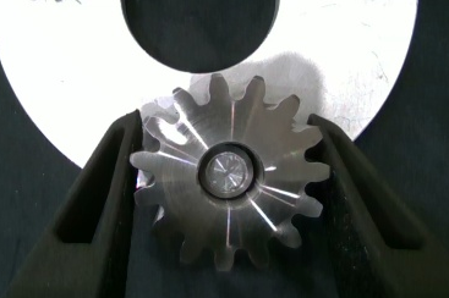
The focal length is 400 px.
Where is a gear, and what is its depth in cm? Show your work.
Position in the image: (231, 171)
Endpoints: (173, 95), (294, 247)
Size in the image = √((294 − 173)² + (247 − 95)²) = 194 px
Physical size ≈ 4.9 cm
Distance from the camera = focal length × physical size ÷ size in the image = 400 × 4.9 ÷ 194 = 10.1 cm
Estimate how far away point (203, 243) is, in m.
0.098
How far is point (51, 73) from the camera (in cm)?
13.3
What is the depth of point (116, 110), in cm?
13.4
